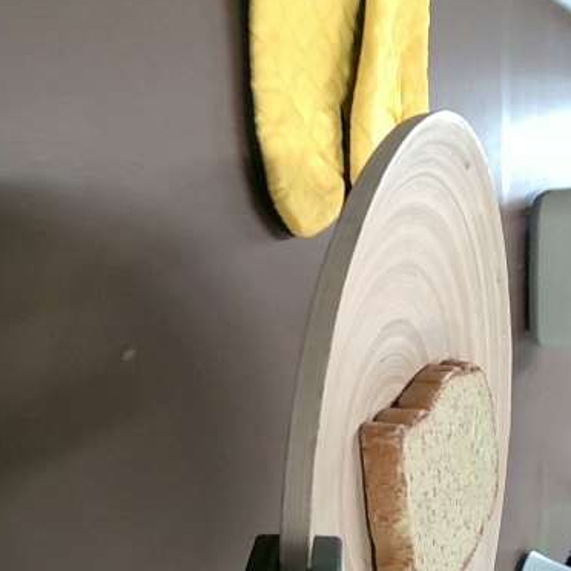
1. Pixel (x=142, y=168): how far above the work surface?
Roughly 0.0 centimeters
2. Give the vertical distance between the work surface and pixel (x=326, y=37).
Roughly 1.7 centimeters
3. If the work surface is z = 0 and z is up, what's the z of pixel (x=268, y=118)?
Roughly 1.7 centimeters
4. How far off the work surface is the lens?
Roughly 27.3 centimeters
